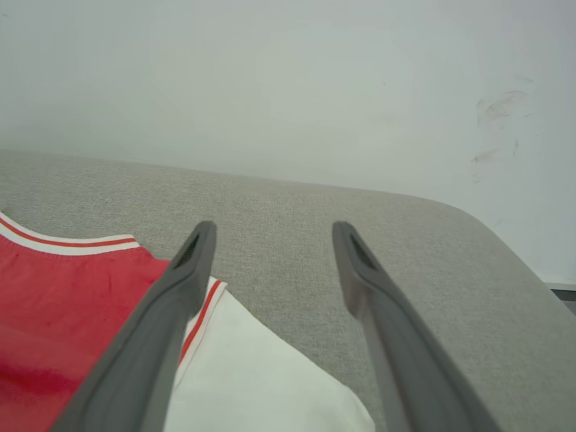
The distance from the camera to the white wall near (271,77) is 0.49 m.
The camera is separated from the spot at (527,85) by 0.51 m.
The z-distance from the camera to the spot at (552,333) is 0.26 m.
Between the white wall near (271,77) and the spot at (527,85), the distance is 0.44 m.
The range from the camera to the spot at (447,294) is 0.27 m.
